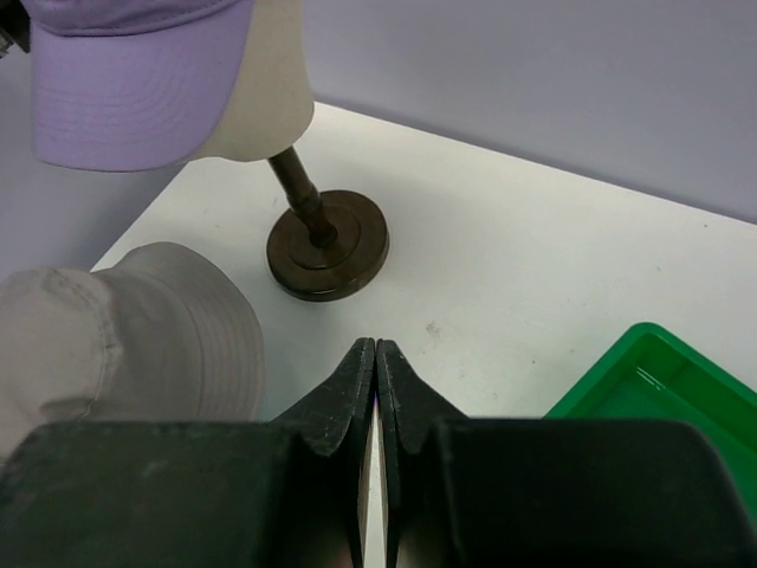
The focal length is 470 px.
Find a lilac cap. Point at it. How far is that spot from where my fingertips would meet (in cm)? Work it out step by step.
Where the fingertips would meet: at (366, 341), depth ≈ 14.9 cm
Lilac cap: at (135, 76), depth ≈ 25.7 cm
Forward = object depth - fingertip depth = 25.7 - 14.9 = 10.8 cm
Right of the fingertips ≈ -13.1 cm
Down from the fingertips ≈ -13.4 cm
Distance = sqrt(forward^2 + right^2 + down^2) = sqrt(10.8^2 + (-13.1)^2 + (-13.4)^2) = 21.6 cm
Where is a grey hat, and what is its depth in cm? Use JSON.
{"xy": [150, 337], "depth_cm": 32.5}
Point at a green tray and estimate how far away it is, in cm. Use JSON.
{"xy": [651, 375], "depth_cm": 42.5}
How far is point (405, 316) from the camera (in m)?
0.52
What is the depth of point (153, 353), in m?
0.32
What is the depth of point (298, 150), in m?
0.69
